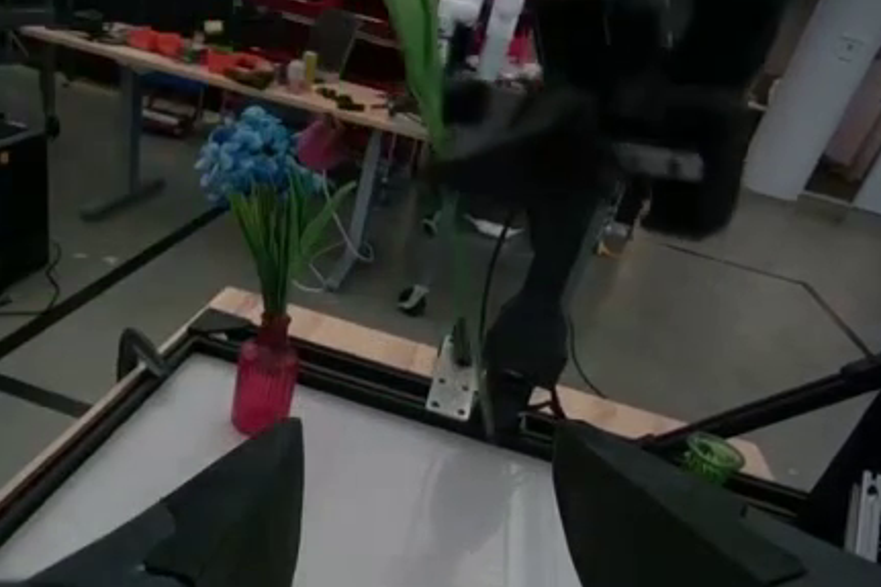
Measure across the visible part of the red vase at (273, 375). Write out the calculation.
True span: about 5.3 cm
Edge pixels: (238, 371), (295, 378)
Span in the image = sqrt((295 - 238)^2 + (378 - 371)^2) = 57 px
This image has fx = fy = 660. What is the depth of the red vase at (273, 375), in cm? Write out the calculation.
Distance = focal length * true span / span in the image = 660 * 5.3 / 57 = 61.4 cm
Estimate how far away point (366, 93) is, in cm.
303.2
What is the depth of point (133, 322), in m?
2.42
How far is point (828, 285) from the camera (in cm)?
456.1
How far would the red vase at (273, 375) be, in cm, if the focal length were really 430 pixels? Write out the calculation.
Distance = focal length * true span / span in the image = 430 * 5.3 / 57 = 40.0 cm
